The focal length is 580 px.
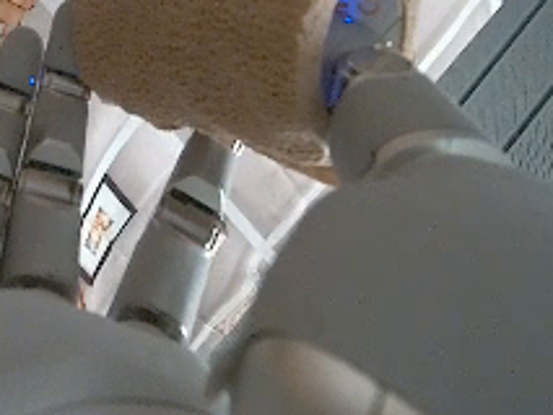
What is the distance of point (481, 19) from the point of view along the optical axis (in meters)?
0.998

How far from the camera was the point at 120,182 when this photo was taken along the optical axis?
0.679m

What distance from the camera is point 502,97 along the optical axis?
188.9cm

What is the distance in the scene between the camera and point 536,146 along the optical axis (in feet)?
5.729

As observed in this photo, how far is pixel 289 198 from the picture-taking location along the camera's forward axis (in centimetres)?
87.7

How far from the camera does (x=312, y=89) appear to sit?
0.104m
